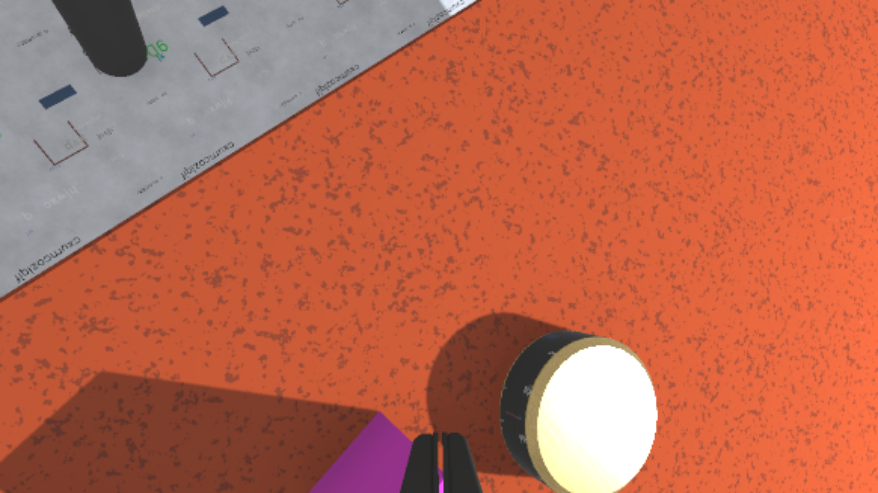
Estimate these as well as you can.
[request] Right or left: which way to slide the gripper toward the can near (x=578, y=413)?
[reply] Pretty sure it's right.
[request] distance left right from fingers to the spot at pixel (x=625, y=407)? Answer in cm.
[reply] 10.1 centimetres to the right.
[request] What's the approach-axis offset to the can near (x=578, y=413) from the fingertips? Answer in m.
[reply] Around 0.144 metres to go.
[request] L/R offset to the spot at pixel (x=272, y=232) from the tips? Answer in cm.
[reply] It comes to 7.9 centimetres to the left.
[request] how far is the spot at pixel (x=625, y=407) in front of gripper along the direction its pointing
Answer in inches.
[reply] Approx. 6.1 inches.
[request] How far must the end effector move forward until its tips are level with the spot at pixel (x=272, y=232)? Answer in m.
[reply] Looks like 0.149 metres.
